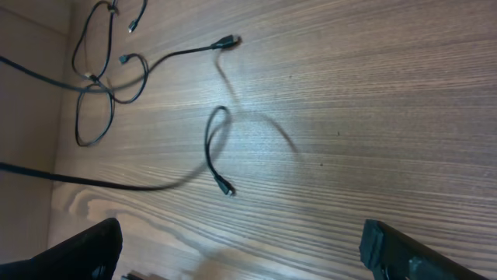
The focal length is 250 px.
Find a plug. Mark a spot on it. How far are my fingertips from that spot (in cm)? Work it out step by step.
Where the fingertips would meet: at (245, 232), depth ≈ 9.5 cm
Plug: at (228, 41), depth ≈ 44.9 cm
Forward = object depth - fingertip depth = 44.9 - 9.5 = 35.4 cm
Right of the fingertips ≈ -3.1 cm
Down from the fingertips ≈ -21.0 cm
Total distance = √(forward² + right² + down²) = √(35.4² + (-3.1)² + (-21.0)²) = 41.3 cm
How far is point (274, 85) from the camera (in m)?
0.399
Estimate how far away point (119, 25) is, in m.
0.641
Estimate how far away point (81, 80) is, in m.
0.719
